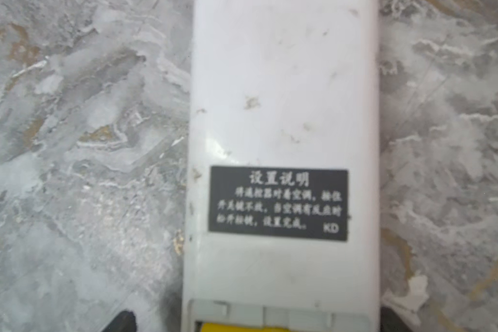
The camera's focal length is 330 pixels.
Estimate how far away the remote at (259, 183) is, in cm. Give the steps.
Physical span ~ 5.2 cm
Edge pixels: (187, 183), (378, 183)
Span in the image = 378 - 187 = 191 px
Distance = focal length * physical span / span in the image = 330 * 5.2 / 191 = 9.0 cm
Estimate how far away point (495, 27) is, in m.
0.098
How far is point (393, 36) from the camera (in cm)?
10.2
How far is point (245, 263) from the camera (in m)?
0.088
